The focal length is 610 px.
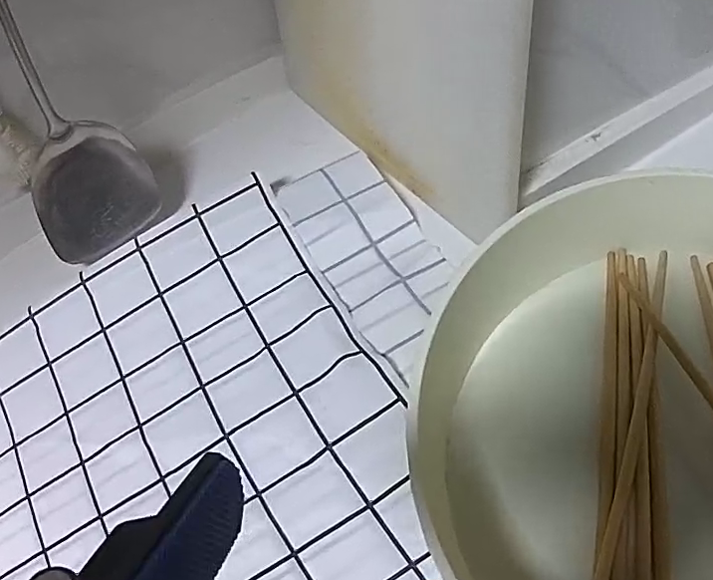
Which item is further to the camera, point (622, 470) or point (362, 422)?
point (362, 422)

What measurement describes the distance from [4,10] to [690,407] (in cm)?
47.0

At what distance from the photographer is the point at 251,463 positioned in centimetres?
32.5

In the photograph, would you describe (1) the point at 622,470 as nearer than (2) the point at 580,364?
Yes

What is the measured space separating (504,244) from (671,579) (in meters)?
0.180

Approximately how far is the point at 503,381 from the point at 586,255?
0.297 ft

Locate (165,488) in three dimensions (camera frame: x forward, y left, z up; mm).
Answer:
(325, 113, -111)

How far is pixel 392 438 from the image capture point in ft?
1.038

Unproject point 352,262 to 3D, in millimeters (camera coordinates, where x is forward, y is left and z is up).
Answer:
(401, 3, 18)

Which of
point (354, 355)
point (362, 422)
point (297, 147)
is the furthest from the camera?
point (297, 147)

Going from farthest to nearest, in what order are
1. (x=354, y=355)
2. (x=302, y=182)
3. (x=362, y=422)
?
(x=302, y=182) > (x=354, y=355) > (x=362, y=422)

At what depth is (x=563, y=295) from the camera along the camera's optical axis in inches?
12.82

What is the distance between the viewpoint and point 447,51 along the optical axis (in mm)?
308

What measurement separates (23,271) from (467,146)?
373 mm

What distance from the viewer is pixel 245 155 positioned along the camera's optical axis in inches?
19.48

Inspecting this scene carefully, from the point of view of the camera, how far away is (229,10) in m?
0.464

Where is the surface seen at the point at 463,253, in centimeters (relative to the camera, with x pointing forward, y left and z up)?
(39.1, -6.9, 2.4)

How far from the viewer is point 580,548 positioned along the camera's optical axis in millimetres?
245

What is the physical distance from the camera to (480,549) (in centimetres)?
25.4

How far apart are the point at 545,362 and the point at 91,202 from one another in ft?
1.047

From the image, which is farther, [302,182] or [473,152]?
[302,182]

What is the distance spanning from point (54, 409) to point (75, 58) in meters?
0.258

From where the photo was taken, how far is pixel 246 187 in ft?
1.376
